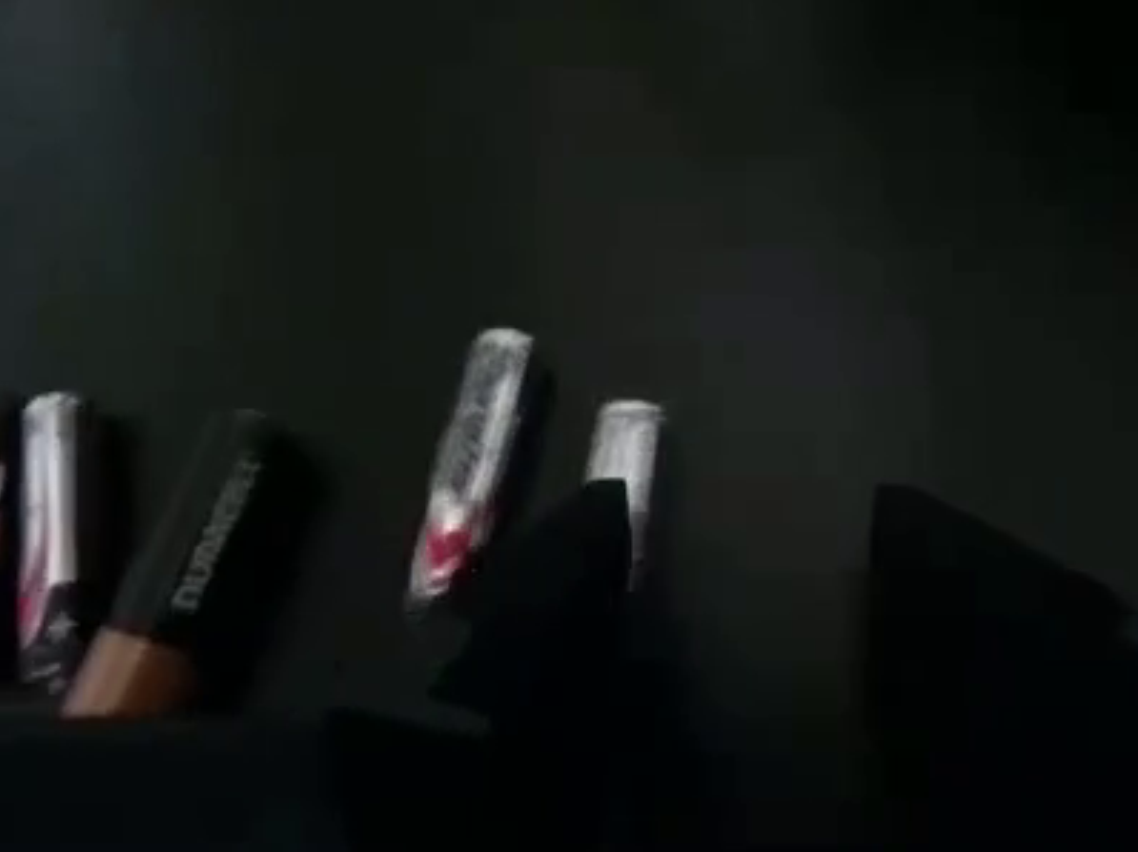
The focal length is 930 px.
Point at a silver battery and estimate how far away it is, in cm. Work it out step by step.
Position in the image: (55, 621)
Endpoints: (52, 395), (52, 687)
Apparent size = 687 − 395 = 292 px
Real size ≈ 4.2 cm
Depth = focal length × real size / apparent size = 930 × 4.2 / 292 = 13.4 cm
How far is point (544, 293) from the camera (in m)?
0.15
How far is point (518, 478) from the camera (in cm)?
13.4
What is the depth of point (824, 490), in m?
0.13
